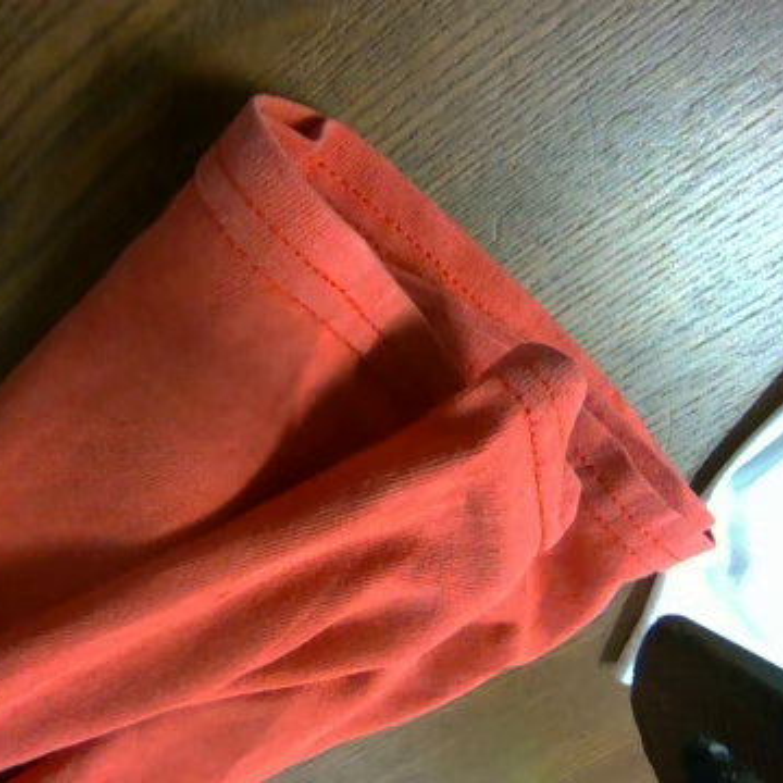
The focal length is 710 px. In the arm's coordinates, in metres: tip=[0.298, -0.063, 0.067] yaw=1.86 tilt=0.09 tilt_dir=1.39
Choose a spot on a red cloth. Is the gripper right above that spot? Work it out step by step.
Red cloth: at (307, 488)
Spot straight below the gripper: (287, 430)
Error right in the picture ≈ 0.004 m
Error up in the picture ≈ -0.012 m
Picture right, in the arm's axes = (cos(yaw), sin(yaw)) = (cos(1.86), sin(1.86)) = (-0.285, 0.958)
Picture up, in the arm's axes = (-sin(yaw), cos(yaw)) = (-0.958, -0.285)
Move = error right × picture right + error up × picture up = 0.004 × (-0.285, 0.958) + (-0.012) × (-0.958, -0.285) = (0.010, 0.007) m
Target = tip + move = (0.298, -0.063) + (0.010, 0.007) = (0.308, -0.056) m
Length of the move = √(0.010² + 0.007²) = 0.012 m
Lined up (within 0.02 m)? 0.012 < 0.02, so yes
